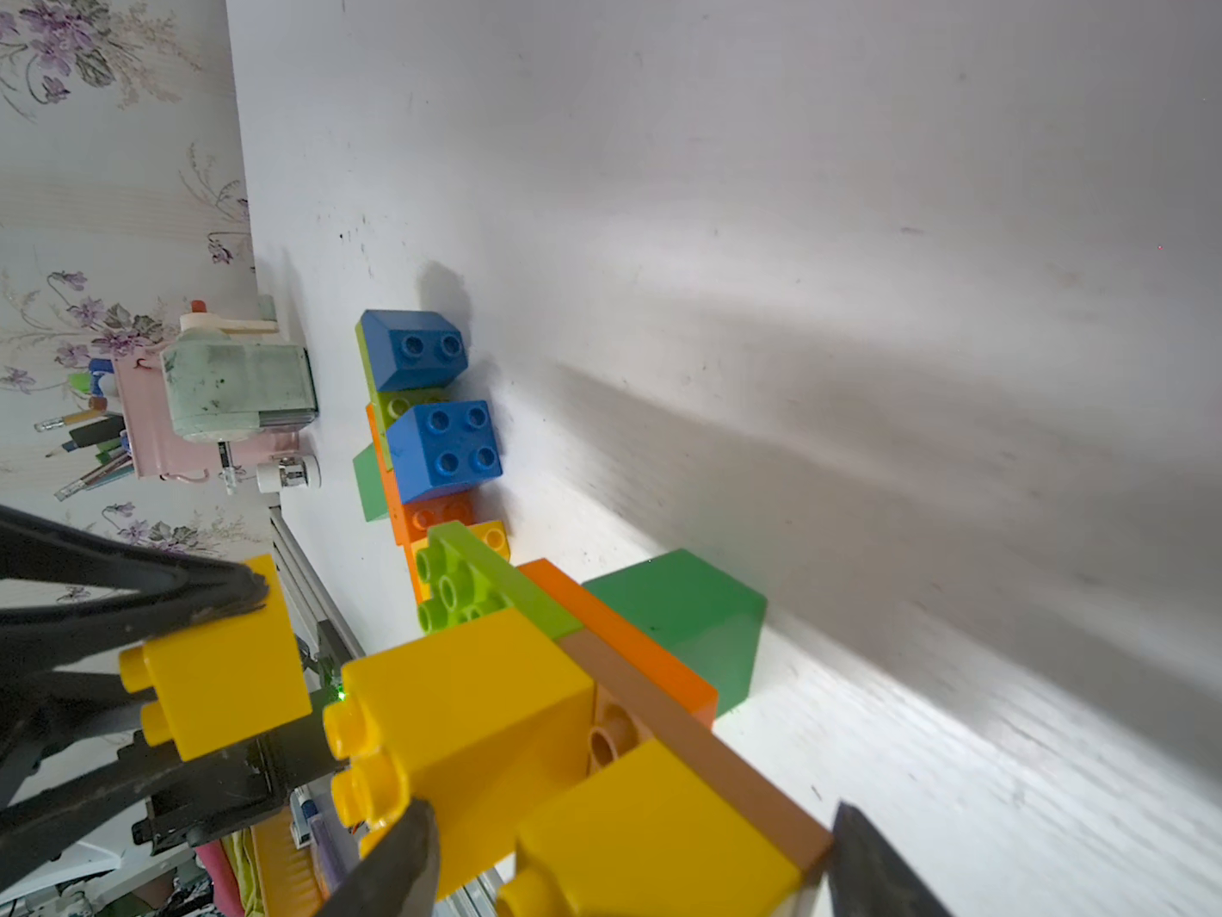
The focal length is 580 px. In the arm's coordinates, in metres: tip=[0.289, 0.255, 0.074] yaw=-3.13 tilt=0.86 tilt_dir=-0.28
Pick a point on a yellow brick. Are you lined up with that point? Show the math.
Yellow brick: pixel (458, 724)
Spot straight below the gripper: (838, 683)
Gap right in the image ≈ -0.021 m
Gap up in the image ≈ 0.016 m (measured parallel to the ground, though from here the point appears below the landing spot)
Image right, in the arm's axes = (cos(yaw), sin(yaw)) = (cos(-3.13), sin(-3.13)) = (-1.000, -0.012)
Image up, in the arm's axes = (-sin(yaw), cos(yaw)) = (0.012, -1.000)
Move = gap right × image right + gap up × image up = -0.021 × (-1.000, -0.012) + 0.016 × (0.012, -1.000) = (0.021, -0.016) m
Target = tip + move = (0.289, 0.255) + (0.021, -0.016) = (0.310, 0.239) m
Distance to move = √(0.021² + (-0.016)²) = 0.026 m
Lined up (within 0.02 m)? 0.026 ≥ 0.02, so no
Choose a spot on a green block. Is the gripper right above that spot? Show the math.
Green block: pixel (699, 613)
Spot straight below the gripper: (838, 683)
Gap right in the image ≈ -0.029 m
Gap up in the image ≈ 0.012 m
Image right, in the arm's axes = (cos(yaw), sin(yaw)) = (cos(-3.13), sin(-3.13)) = (-1.000, -0.012)
Image up, in the arm's axes = (-sin(yaw), cos(yaw)) = (0.012, -1.000)
Move = gap right × image right + gap up × image up = -0.029 × (-1.000, -0.012) + 0.012 × (0.012, -1.000) = (0.029, -0.012) m
Target = tip + move = (0.289, 0.255) + (0.029, -0.012) = (0.318, 0.243) m
Distance to move = √(0.029² + (-0.012)²) = 0.031 m
Lined up (within 0.02 m)? 0.031 ≥ 0.02, so no
